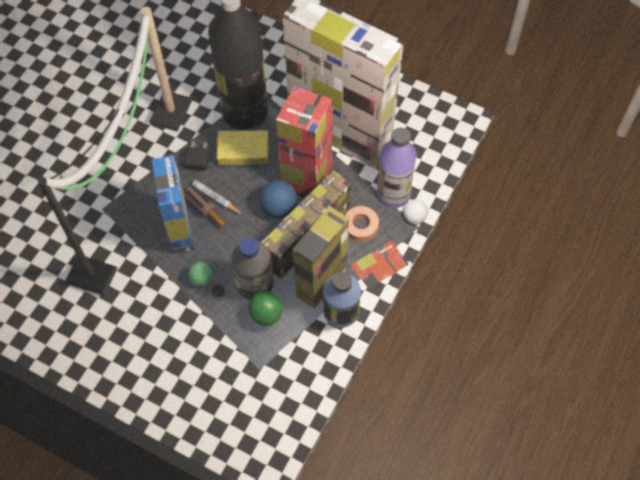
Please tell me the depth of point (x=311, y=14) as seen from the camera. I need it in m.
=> ~1.50 m.
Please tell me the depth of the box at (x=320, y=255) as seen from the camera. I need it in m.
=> ~1.46 m.
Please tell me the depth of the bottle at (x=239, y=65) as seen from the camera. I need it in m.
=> ~1.60 m.
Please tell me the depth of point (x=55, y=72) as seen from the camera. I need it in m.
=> ~1.83 m.
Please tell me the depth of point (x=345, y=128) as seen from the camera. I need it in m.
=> ~1.67 m.
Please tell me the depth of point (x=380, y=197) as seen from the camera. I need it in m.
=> ~1.68 m.
